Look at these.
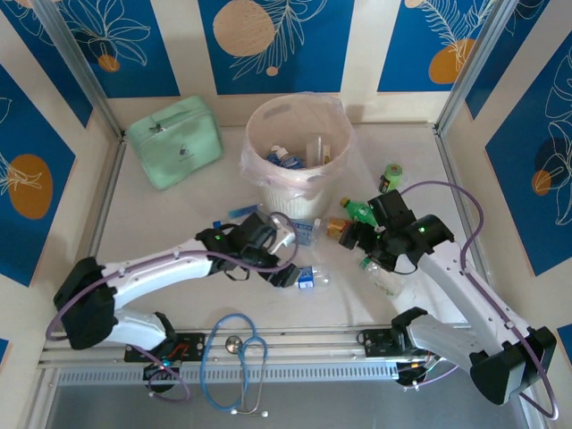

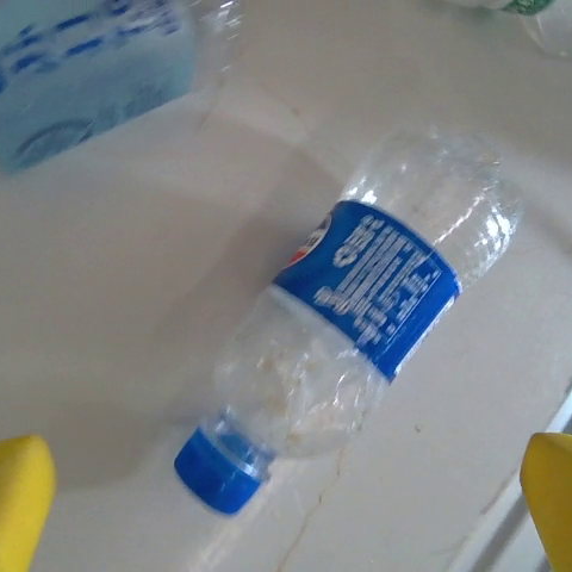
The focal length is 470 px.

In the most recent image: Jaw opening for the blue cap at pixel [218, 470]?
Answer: Somewhere near 1.6 cm.
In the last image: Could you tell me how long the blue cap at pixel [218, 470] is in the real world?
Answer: 2.8 cm.
